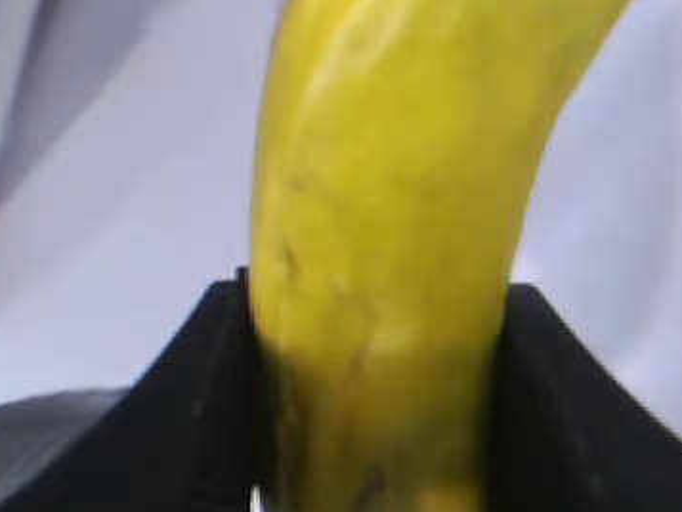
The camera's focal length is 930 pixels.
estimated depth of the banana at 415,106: 0.085 m
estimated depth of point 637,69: 0.238 m
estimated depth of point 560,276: 0.248 m
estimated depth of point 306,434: 0.103 m
